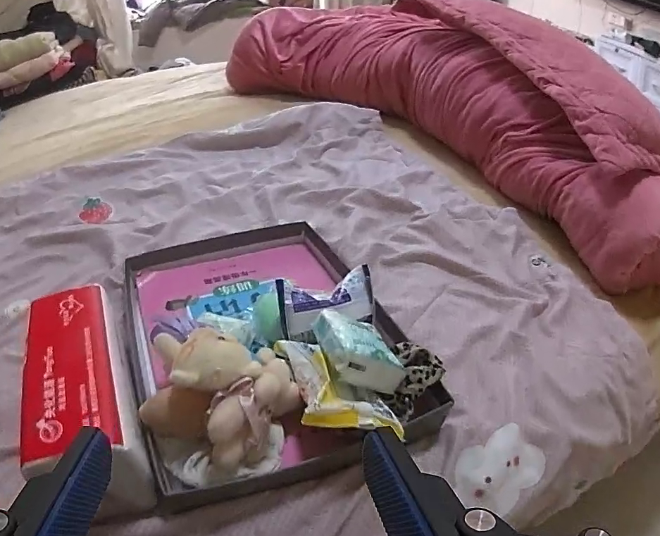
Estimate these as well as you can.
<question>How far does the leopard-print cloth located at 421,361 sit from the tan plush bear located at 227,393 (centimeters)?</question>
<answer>Around 16.2 centimeters</answer>
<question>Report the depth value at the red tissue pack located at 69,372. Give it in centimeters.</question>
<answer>Around 25.4 centimeters</answer>
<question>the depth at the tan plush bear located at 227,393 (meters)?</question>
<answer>Around 0.267 meters</answer>
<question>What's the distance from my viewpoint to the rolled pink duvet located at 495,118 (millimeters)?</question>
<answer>Around 678 millimeters</answer>
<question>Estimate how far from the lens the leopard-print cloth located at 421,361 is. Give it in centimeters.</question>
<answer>Around 34.6 centimeters</answer>
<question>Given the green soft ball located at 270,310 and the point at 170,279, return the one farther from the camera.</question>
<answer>The point at 170,279</answer>
